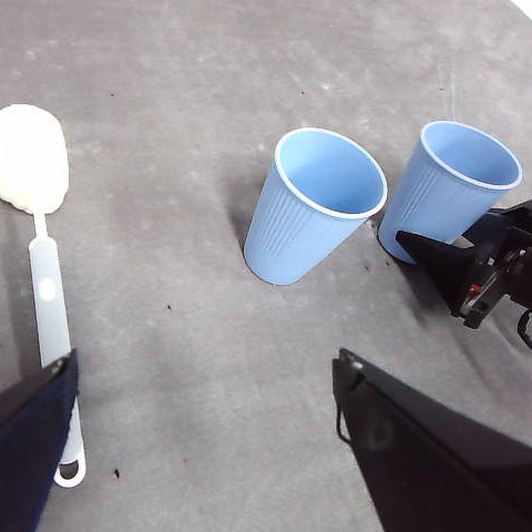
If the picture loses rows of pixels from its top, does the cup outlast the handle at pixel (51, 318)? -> no
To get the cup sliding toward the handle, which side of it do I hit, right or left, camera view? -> right
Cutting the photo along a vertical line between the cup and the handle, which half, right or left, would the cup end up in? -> right
